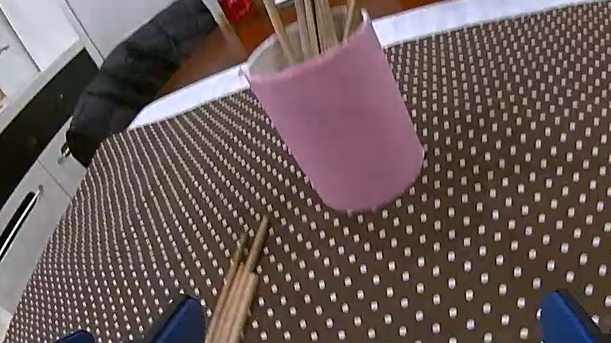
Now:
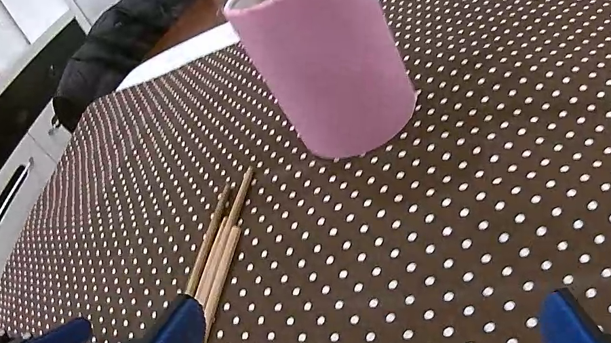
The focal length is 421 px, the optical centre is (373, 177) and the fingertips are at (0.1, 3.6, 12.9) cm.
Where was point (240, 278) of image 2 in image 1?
[261, 322]
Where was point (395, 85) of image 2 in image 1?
[403, 145]
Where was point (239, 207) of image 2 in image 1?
[257, 254]
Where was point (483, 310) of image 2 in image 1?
out of view
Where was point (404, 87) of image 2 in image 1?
[412, 144]
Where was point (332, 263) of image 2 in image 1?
[347, 311]
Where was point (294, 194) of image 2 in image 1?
[310, 244]
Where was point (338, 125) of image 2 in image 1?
[351, 181]
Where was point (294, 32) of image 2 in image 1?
[310, 98]
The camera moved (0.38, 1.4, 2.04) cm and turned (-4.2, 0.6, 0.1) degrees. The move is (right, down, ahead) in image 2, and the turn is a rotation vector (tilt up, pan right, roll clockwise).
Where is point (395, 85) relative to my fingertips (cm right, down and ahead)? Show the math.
Same point in image 1: (403, 145)
Lens distortion: small
Corrected for the turn = (403, 145) rotated by (4.2, -0.6, -0.1) degrees = (399, 114)
Disparity in y = 114 - 85 = 29 px
Pixels from centre = 114 - 177 = -63 px
Depth = (focal length × move down - pixels from centre × move ahead) / disparity = (421 × 1.4 - (-63) × 2.04) / 29 = (589.4 - (-128.52)) / 29 = 717.92 / 29 = 24.8 cm
Right of the camera = (x - centre x) × depth / focal length = (395 - 373) × 24.8 / 421 = 1.3 cm
Down from the camera = (y - centre y) × depth / focal length = (85 - 177) × 24.8 / 421 = -5.4 cm
Offset = (right, down, depth) - fingertips = (1.3, -5.4, 24.8) - (0.1, 3.6, 12.9) = (1.2, -9.0, 11.9) cm
Between the fingers? no
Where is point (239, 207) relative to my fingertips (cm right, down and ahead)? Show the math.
Same point in image 1: (257, 254)
Lens distortion: too large to triangulate
Depth by eye ≈ 26.0 cm
Right of the camera ≈ -8.6 cm
Down from the camera ≈ 1.9 cm
Offset = (right, down, depth) - fingertips = (-8.6, 1.9, 26.0) - (0.1, 3.6, 12.9) = (-8.7, -1.7, 13.1) cm
Between the fingers? no
